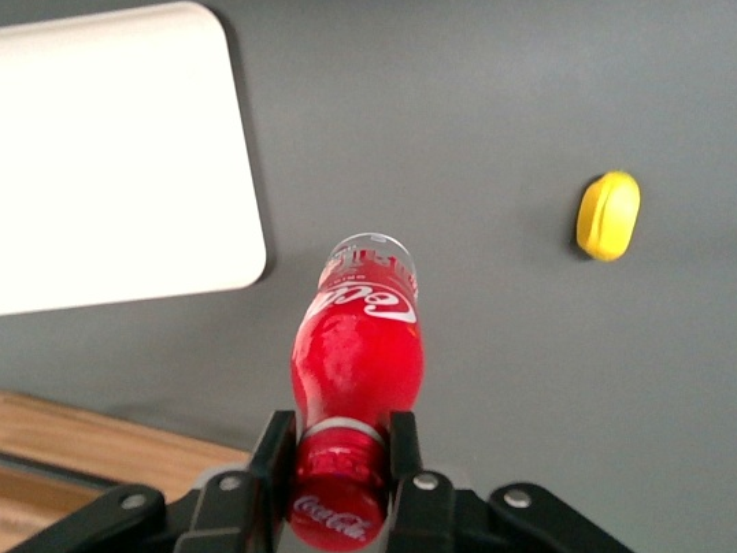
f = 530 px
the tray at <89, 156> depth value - 50.0 cm
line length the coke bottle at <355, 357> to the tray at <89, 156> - 44.4 cm
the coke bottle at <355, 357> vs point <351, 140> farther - Point <351, 140>
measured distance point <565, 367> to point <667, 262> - 14.9 cm
